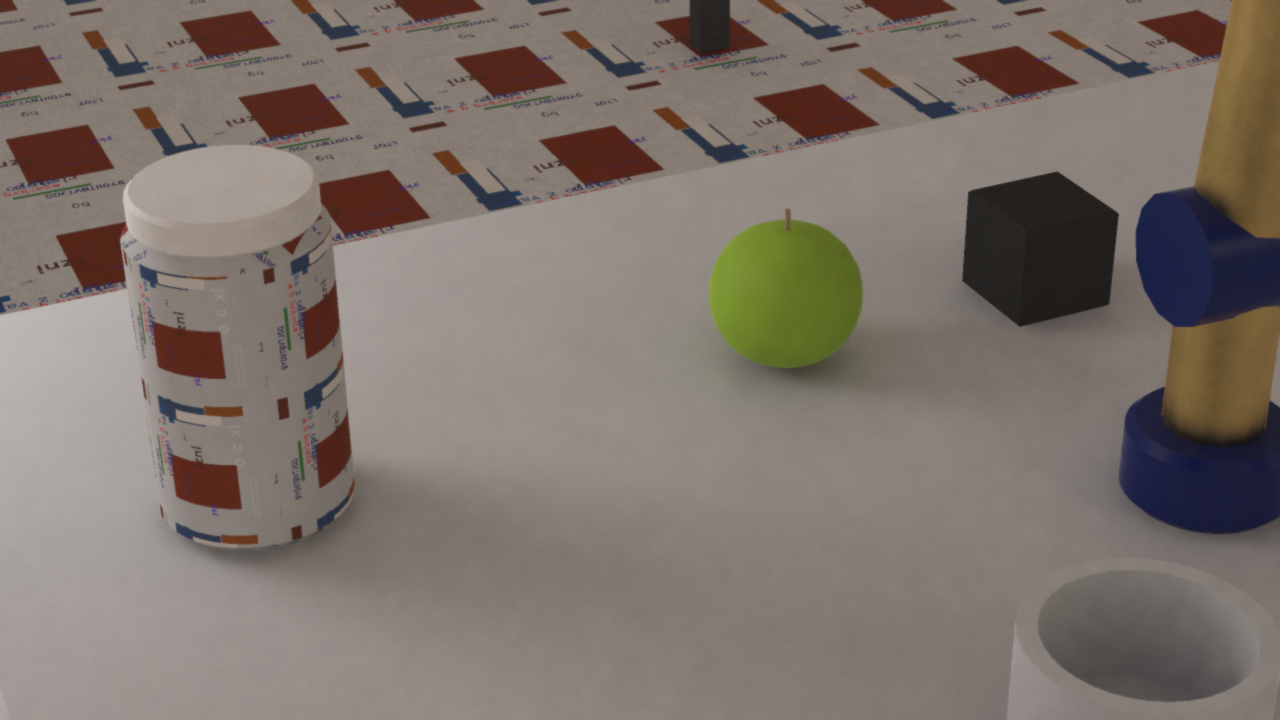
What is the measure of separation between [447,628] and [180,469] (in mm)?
128

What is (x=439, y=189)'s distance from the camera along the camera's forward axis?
2643 mm

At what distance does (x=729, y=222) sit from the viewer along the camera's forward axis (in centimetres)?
116.4

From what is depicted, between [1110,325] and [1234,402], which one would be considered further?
[1110,325]

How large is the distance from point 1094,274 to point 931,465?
167mm

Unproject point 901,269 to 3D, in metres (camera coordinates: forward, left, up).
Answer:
(1.115, -0.132, 0.046)

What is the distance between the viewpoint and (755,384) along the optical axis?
40.08 inches

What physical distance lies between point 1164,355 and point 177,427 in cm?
45.8

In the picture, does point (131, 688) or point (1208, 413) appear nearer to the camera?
point (131, 688)

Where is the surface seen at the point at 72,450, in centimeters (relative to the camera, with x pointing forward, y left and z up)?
(97.6, 25.0, -4.0)

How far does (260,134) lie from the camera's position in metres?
2.790

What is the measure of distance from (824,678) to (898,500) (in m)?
0.126

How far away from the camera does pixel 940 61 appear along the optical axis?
297.0cm

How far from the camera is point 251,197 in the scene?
850mm

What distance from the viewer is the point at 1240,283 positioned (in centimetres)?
85.1

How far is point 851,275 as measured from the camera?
3.299 feet

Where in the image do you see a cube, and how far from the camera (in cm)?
[1039, 248], 104.2 cm

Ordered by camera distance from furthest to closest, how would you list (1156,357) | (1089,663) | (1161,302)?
1. (1156,357)
2. (1161,302)
3. (1089,663)
